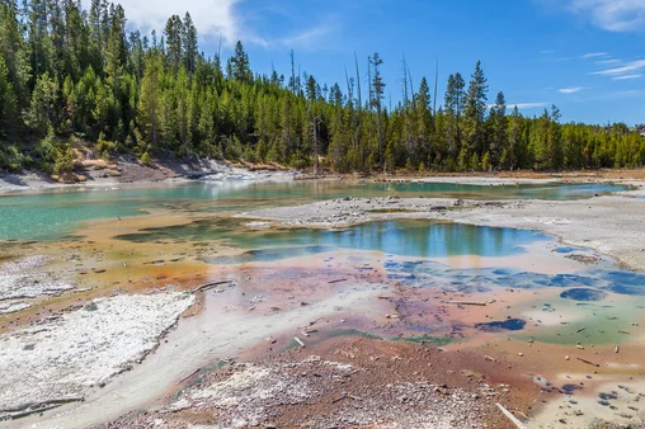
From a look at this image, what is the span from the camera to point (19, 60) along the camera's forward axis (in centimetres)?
7300

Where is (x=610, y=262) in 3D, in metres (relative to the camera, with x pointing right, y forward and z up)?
(9.10, 13.58, -1.51)

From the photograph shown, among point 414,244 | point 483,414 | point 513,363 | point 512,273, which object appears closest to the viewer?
point 483,414

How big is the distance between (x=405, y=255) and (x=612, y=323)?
7.44 m

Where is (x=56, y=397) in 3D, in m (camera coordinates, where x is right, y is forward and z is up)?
(-3.58, 6.16, -2.47)

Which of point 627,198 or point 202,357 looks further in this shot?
point 627,198

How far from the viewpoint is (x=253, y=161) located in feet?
256

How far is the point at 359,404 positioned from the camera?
5.85 metres

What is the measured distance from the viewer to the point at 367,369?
6.89 m

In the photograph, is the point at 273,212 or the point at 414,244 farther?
the point at 273,212

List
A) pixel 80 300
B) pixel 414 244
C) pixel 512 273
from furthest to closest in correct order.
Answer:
pixel 414 244 > pixel 512 273 > pixel 80 300

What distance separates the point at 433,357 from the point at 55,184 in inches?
2380

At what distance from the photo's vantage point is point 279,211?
28694mm

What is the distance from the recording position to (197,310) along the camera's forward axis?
9.94 metres

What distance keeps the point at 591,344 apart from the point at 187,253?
43.1 ft

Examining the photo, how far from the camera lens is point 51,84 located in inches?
2756

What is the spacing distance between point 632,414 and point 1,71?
84130 mm

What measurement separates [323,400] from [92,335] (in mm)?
4865

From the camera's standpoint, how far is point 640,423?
5.25m

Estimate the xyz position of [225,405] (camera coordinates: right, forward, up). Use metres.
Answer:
(-1.27, 5.91, -2.51)

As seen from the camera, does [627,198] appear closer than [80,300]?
No

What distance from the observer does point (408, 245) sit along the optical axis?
681 inches

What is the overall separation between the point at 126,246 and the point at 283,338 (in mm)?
12107
